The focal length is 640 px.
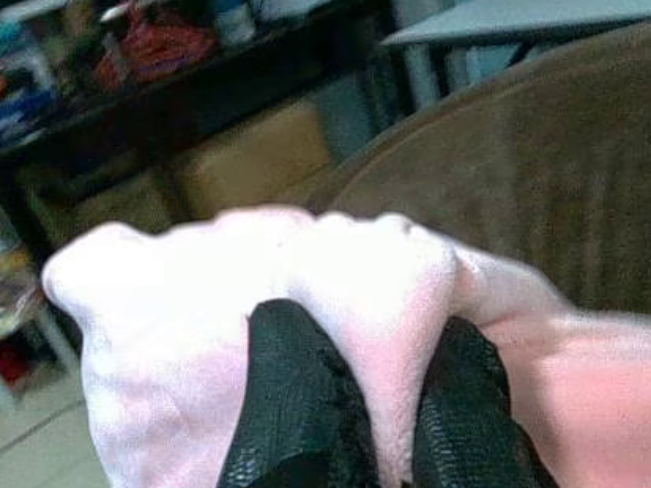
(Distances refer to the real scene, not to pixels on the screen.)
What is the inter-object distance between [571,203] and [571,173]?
0.03m

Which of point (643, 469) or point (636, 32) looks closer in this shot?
point (643, 469)

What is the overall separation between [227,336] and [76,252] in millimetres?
59

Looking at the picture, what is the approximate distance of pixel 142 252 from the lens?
0.15 metres

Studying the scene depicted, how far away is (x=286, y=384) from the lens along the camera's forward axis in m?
0.07

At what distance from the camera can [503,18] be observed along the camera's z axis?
962 millimetres

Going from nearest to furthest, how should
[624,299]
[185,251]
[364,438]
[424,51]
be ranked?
[364,438], [185,251], [624,299], [424,51]

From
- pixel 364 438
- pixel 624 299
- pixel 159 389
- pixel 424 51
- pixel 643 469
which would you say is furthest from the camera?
pixel 424 51

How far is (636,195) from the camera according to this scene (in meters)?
0.60

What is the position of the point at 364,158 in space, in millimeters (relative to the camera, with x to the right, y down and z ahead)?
(46, -100, 764)

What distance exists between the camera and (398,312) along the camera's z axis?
0.239 feet

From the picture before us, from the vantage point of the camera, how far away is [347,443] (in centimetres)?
6.2

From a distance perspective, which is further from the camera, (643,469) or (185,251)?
(185,251)

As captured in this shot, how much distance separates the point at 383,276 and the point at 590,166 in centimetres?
61.5

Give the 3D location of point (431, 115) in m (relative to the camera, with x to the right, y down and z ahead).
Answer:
(0.122, -0.148, 0.755)

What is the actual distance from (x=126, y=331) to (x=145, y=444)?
0.02 metres

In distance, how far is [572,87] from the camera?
661mm

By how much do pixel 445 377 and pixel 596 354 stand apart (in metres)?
0.04

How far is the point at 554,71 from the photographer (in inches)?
27.07

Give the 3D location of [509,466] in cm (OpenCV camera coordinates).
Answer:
(1.8, 2.1, 6.0)

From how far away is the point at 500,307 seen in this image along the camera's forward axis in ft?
0.37

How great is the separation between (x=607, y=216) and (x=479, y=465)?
61.9 centimetres

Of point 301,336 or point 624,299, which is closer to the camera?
point 301,336
